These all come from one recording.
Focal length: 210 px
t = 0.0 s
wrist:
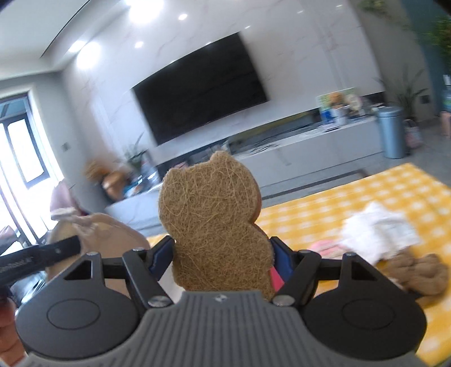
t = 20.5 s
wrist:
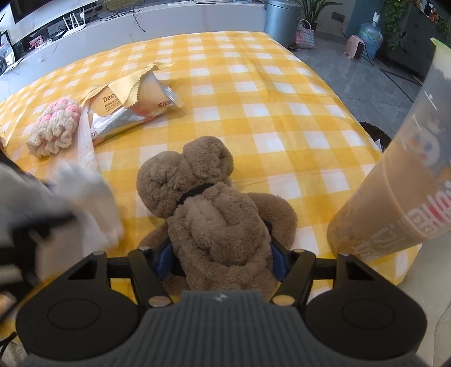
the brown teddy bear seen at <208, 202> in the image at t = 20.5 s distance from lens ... 0.11 m
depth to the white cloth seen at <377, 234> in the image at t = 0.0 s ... 0.30 m
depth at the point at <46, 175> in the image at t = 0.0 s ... 2.68 m
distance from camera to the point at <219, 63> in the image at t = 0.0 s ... 1.58 m
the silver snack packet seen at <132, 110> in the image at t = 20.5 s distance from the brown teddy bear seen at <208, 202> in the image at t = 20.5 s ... 0.16 m
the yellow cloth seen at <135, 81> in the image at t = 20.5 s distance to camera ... 0.20 m
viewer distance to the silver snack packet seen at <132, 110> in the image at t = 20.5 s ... 0.21 m
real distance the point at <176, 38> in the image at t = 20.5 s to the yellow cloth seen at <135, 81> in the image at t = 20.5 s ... 0.27 m
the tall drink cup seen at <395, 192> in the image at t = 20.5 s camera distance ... 0.08 m
